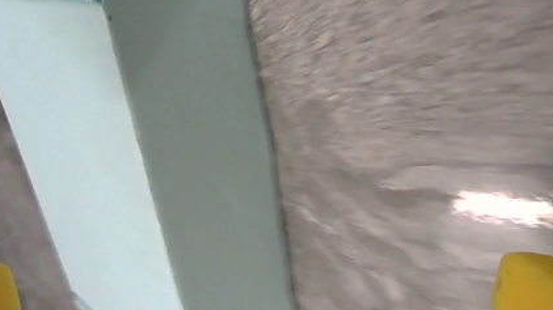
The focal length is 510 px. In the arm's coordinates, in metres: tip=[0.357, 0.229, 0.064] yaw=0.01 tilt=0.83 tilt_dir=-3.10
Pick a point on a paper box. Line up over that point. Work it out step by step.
Paper box: pixel (144, 207)
Going straight down, the gripper lands at: (400, 172)
Error right in the picture ≈ -0.049 m
Error up in the picture ≈ -0.016 m
Picture right, in the arm's axes = (cos(yaw), sin(yaw)) = (cos(0.01), sin(0.01)) = (1.000, 0.010)
Picture up, in the arm's axes = (-sin(yaw), cos(yaw)) = (-0.010, 1.000)
Move = error right · picture right + error up · picture up = -0.049 · (1.000, 0.010) + (-0.016) · (-0.010, 1.000) = (-0.049, -0.016) m
New position = tip + move = (0.357, 0.229) + (-0.049, -0.016) = (0.308, 0.213) m
Length of the move = √((-0.049)² + (-0.016)²) = 0.052 m
Lined up already (within 0.02 m)? 0.052 ≥ 0.02, so no
